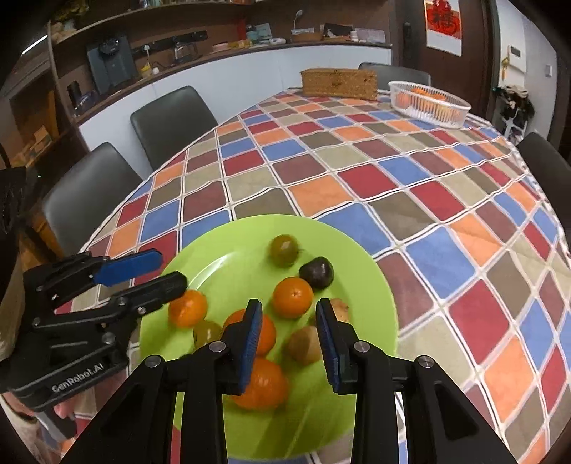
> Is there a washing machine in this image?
no
> From this vantage point, how far off is the dark plum at pixel (316, 272) in mm?
170 millimeters
